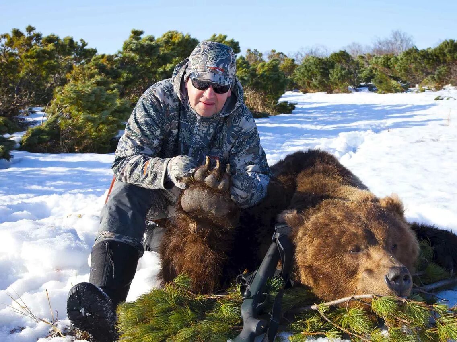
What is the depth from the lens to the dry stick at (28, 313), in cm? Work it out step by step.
Edges: (7, 304), (63, 337)
Actual span across the line of sight ~ 38.5 cm
Span in pixels = sqrt((63 - 7)**2 + (337 - 304)**2) = 65 px
Focal length ~ 420 px
Depth = focal length * actual span / span in pixels = 420 * 38.5 / 65 = 248.8 cm
